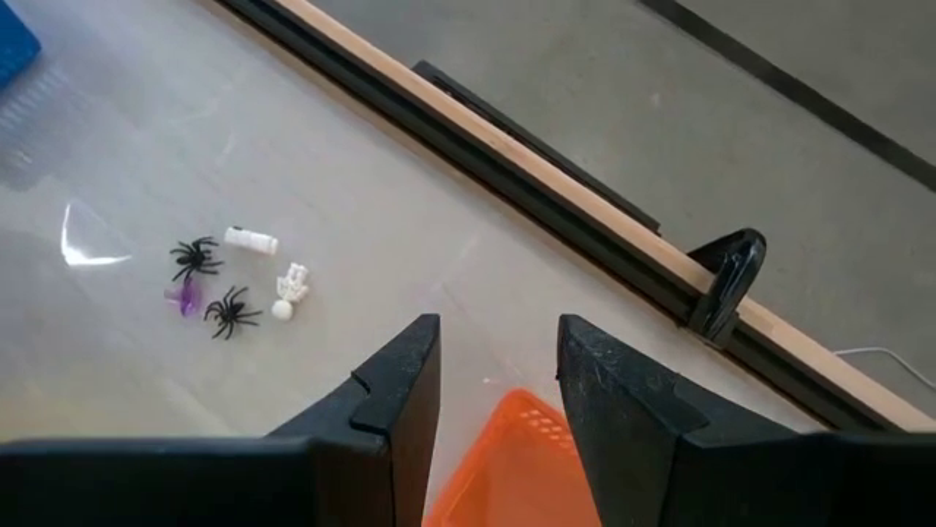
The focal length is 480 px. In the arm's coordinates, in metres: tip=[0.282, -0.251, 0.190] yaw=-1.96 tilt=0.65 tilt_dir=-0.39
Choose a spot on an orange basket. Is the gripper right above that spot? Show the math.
Orange basket: pixel (518, 483)
Going straight down, the gripper lands at: (481, 382)
Error right in the picture ≈ 0.022 m
Error up in the picture ≈ -0.057 m
Picture right, in the arm's axes = (cos(yaw), sin(yaw)) = (cos(-1.96), sin(-1.96)) = (-0.379, -0.925)
Picture up, in the arm's axes = (-sin(yaw), cos(yaw)) = (0.925, -0.379)
Move = error right × picture right + error up × picture up = 0.022 × (-0.379, -0.925) + (-0.057) × (0.925, -0.379) = (-0.061, 0.001) m
Goal = tip + move = (0.282, -0.251) + (-0.061, 0.001) = (0.221, -0.250) m
Length of the move = √((-0.061)² + 0.001²) = 0.061 m
Lined up (within 0.02 m)? 0.061 ≥ 0.02, so no
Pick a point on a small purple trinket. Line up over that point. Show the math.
Small purple trinket: pixel (186, 294)
Going straight down, the gripper lands at: (481, 382)
Error right in the picture ≈ -0.185 m
Error up in the picture ≈ 0.051 m
Picture right, in the arm's axes = (cos(yaw), sin(yaw)) = (cos(-1.96), sin(-1.96)) = (-0.379, -0.925)
Picture up, in the arm's axes = (-sin(yaw), cos(yaw)) = (0.925, -0.379)
Move = error right × picture right + error up × picture up = -0.185 × (-0.379, -0.925) + 0.051 × (0.925, -0.379) = (0.117, 0.152) m
Goal = tip + move = (0.282, -0.251) + (0.117, 0.152) = (0.399, -0.099) m
Length of the move = √(0.117² + 0.152²) = 0.192 m
Lined up before moving (within 0.02 m)? 0.192 ≥ 0.02, so no
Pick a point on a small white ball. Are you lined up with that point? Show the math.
Small white ball: pixel (281, 309)
Going straight down, the gripper lands at: (481, 382)
Error right in the picture ≈ -0.125 m
Error up in the picture ≈ 0.043 m
Picture right, in the arm's axes = (cos(yaw), sin(yaw)) = (cos(-1.96), sin(-1.96)) = (-0.379, -0.925)
Picture up, in the arm's axes = (-sin(yaw), cos(yaw)) = (0.925, -0.379)
Move = error right × picture right + error up × picture up = -0.125 × (-0.379, -0.925) + 0.043 × (0.925, -0.379) = (0.087, 0.099) m
Goal = tip + move = (0.282, -0.251) + (0.087, 0.099) = (0.369, -0.152) m
Length of the move = √(0.087² + 0.099²) = 0.132 m
Lined up (within 0.02 m)? 0.132 ≥ 0.02, so no
